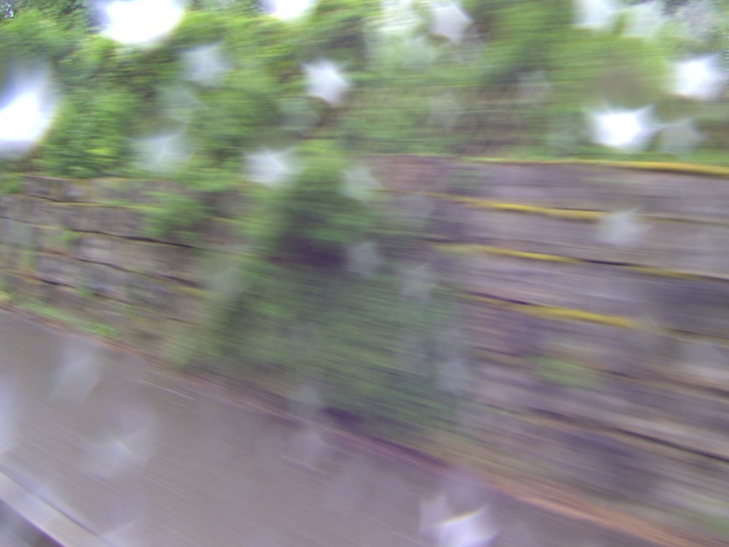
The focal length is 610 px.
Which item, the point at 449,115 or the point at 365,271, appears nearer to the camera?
the point at 365,271

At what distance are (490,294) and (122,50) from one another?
271 inches

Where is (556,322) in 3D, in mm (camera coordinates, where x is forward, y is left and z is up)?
(4114, -1327, -330)

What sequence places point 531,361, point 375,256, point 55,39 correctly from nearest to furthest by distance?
point 531,361 < point 375,256 < point 55,39

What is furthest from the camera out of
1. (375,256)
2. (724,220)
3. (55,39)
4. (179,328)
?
(55,39)

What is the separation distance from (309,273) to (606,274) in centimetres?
245

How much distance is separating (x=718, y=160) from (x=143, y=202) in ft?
21.0

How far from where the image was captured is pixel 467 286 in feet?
15.2

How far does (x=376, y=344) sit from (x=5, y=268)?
23.3 ft

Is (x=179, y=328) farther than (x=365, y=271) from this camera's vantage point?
Yes

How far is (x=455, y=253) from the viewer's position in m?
4.82

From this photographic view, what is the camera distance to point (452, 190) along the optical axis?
500 cm

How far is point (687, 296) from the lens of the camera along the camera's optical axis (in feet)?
12.0

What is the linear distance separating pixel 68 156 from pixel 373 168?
6.07 metres

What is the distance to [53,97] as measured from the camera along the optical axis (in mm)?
10834

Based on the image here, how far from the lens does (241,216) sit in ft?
21.3

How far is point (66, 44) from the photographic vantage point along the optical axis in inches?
422

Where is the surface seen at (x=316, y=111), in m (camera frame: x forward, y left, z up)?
(6.59, 0.49, 1.66)

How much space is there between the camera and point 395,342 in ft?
14.7

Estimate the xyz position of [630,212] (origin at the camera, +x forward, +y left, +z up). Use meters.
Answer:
(4.16, -1.89, 0.41)

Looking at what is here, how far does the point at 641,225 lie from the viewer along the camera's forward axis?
3.99 m

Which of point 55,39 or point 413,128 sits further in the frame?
point 55,39

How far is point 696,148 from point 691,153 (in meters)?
0.07
